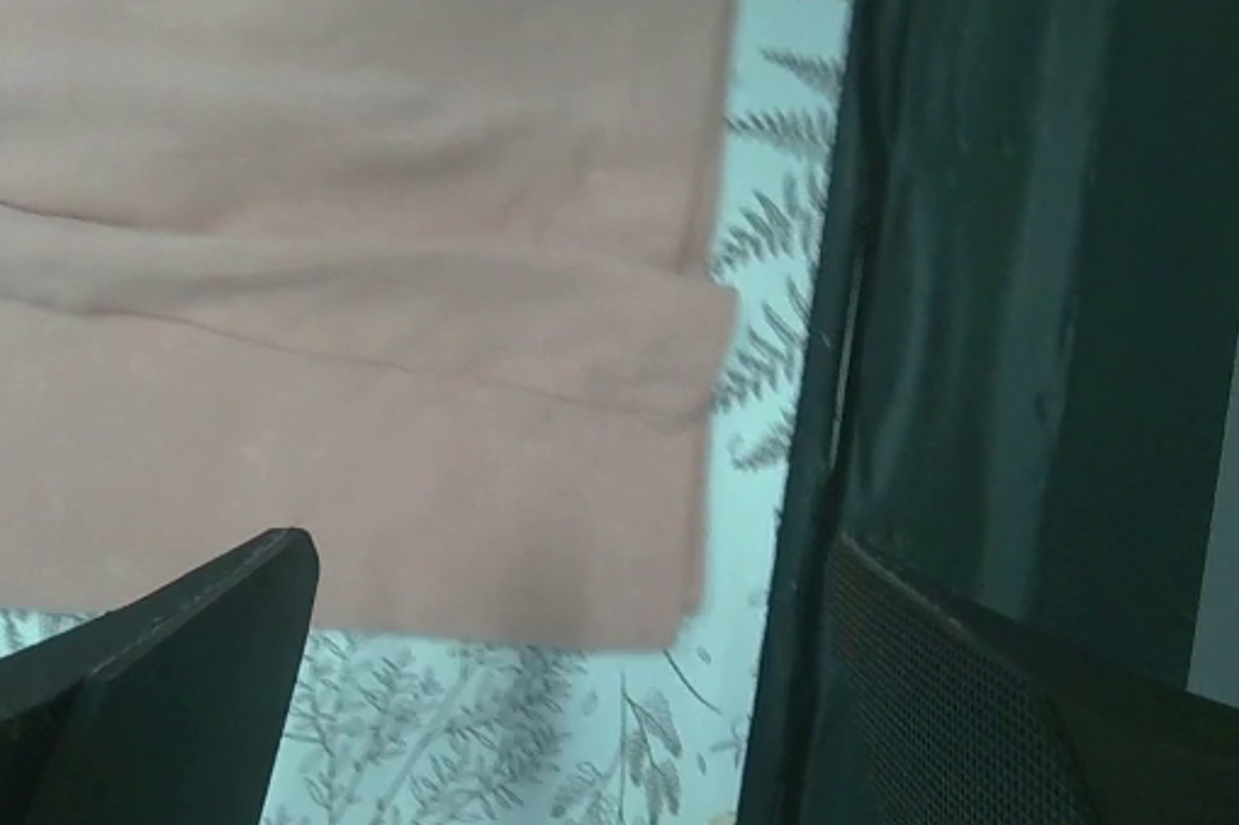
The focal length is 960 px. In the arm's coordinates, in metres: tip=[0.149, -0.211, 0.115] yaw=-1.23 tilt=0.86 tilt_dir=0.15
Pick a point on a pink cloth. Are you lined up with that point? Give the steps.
Pink cloth: at (264, 186)
Spot straight below the gripper: (485, 496)
Offset right in the image ≈ -0.055 m
Offset up in the image ≈ 0.077 m
Image right, in the arm's axes = (cos(yaw), sin(yaw)) = (cos(-1.23), sin(-1.23)) = (0.334, -0.942)
Image up, in the arm's axes = (-sin(yaw), cos(yaw)) = (0.942, 0.334)
Move = offset right * image right + offset up * image up = -0.055 * (0.334, -0.942) + 0.077 * (0.942, 0.334) = (0.054, 0.078) m
Target = tip + move = (0.149, -0.211) + (0.054, 0.078) = (0.203, -0.133) m
Distance to move = sqrt(0.054^2 + 0.078^2) = 0.095 m
Lined up (within 0.02 m)? 0.095 >= 0.02, so no
